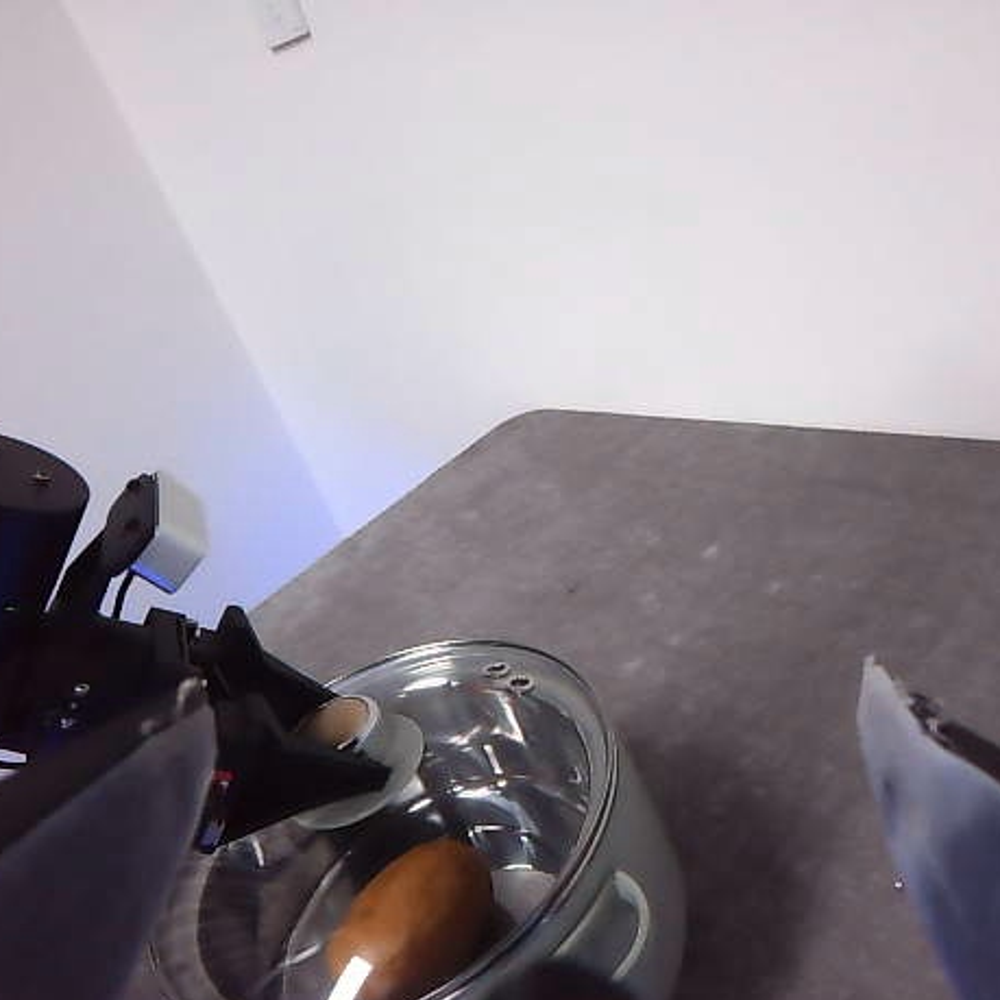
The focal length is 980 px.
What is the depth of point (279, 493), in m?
1.727
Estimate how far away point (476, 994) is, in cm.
38.8
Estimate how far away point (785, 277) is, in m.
0.858
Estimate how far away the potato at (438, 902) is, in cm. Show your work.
Real size ≈ 7.4 cm
Edge pixels: (371, 970), (482, 859)
Size in the image = √((482 - 371)² + (970 - 859)²) = 157 px
Distance from the camera = focal length · real size / size in the image = 980 · 7.4 / 157 = 46.2 cm
